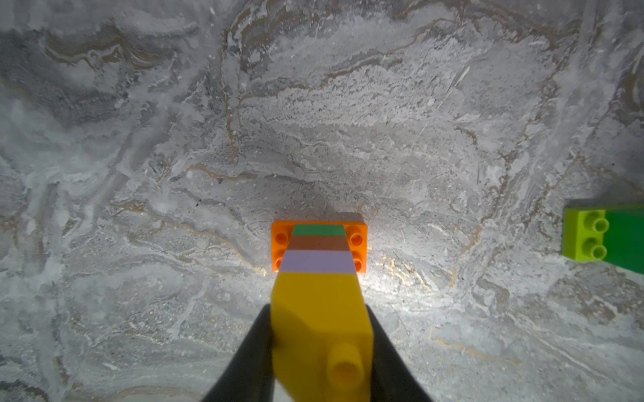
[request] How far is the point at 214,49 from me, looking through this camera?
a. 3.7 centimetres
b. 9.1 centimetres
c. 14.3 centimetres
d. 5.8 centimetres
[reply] c.
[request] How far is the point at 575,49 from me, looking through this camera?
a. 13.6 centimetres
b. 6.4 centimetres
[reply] a.
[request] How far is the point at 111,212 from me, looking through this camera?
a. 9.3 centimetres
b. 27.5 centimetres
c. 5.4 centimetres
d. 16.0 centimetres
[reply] d.
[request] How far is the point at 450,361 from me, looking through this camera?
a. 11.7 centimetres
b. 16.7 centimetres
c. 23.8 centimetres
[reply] b.
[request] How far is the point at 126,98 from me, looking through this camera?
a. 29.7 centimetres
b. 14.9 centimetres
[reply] b.
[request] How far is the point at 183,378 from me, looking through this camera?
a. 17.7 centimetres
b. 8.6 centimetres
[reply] a.
